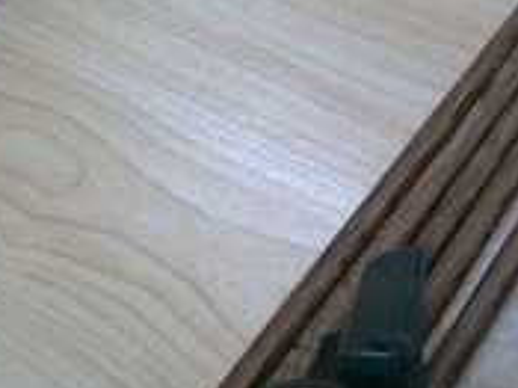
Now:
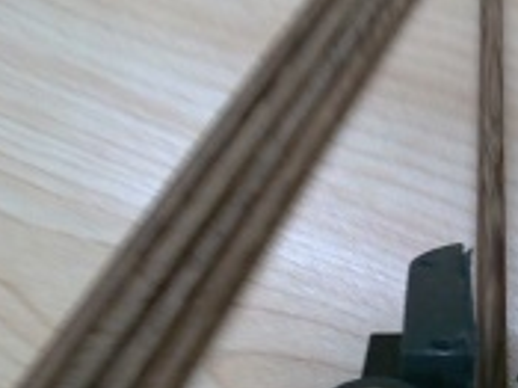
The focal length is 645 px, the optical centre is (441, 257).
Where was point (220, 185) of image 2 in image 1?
[425, 189]
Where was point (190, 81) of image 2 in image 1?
[386, 71]
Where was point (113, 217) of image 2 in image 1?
[304, 217]
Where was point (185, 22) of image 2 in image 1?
[379, 5]
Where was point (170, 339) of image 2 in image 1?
hidden
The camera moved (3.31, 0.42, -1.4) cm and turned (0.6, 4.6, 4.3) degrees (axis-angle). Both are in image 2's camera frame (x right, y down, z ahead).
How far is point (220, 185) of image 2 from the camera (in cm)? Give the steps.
Match in image 1: (425, 189)
Lens distortion: small
Without the rotation = (425, 189) rotated by (-0.6, -4.6, -4.3) degrees = (368, 199)
Disparity in x = 368 - 220 = 148 px
Pixels from centre = 368 - 441 = -73 px
Depth = (focal length * move right - pixels from centre * move ahead) / disparity = (645 * 3.31 - (-73) * (-1.4)) / 148 = (2134.95 - 102.2) / 148 = 2032.75 / 148 = 13.7 cm
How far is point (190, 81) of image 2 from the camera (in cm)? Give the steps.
Match in image 1: (386, 71)
Lens distortion: small
Without the rotation = (386, 71) rotated by (-0.6, -4.6, -4.3) degrees = (320, 83)
Disparity in x = 320 - 190 = 130 px
Pixels from centre = 320 - 441 = -121 px
Depth = (focal length * move right - pixels from centre * move ahead) / disparity = (645 * 3.31 - (-121) * (-1.4)) / 130 = (2134.95 - 169.4) / 130 = 1965.55 / 130 = 15.1 cm
